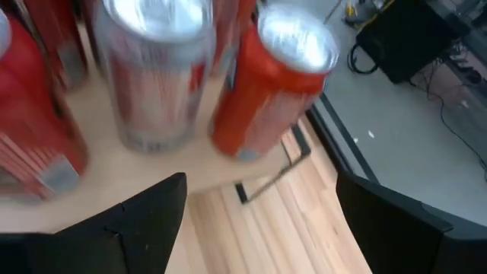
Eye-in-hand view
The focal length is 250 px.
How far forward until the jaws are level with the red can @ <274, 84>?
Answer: 5 cm or so.
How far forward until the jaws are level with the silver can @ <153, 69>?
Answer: 3 cm or so.
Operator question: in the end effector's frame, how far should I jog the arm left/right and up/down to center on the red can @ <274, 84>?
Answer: Move 1 cm right and 3 cm up.
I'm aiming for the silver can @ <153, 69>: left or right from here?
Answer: Pretty sure it's left.
